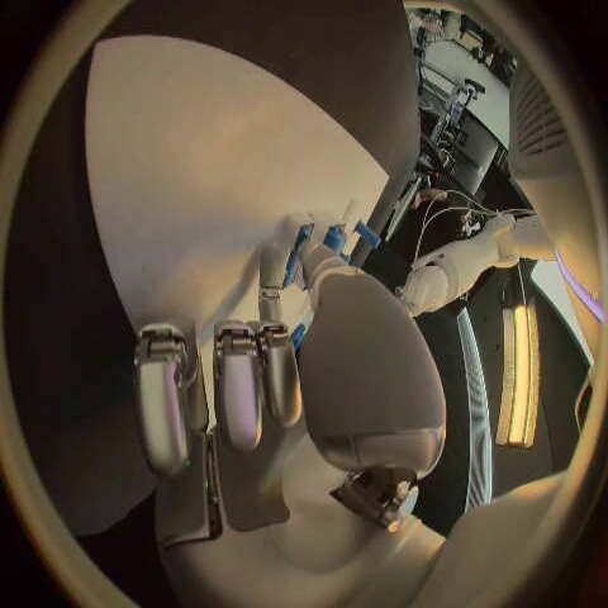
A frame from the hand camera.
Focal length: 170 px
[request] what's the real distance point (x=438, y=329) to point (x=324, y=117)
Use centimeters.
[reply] Approximately 266.6 centimeters.
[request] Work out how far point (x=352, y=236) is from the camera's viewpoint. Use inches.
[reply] Approximately 11.3 inches.
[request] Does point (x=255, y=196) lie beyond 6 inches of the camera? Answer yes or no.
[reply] No.
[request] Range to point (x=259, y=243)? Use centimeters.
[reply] Approximately 11.6 centimeters.
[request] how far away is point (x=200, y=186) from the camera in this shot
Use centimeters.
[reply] Approximately 6.1 centimeters.
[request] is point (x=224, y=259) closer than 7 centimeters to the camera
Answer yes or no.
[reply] No.
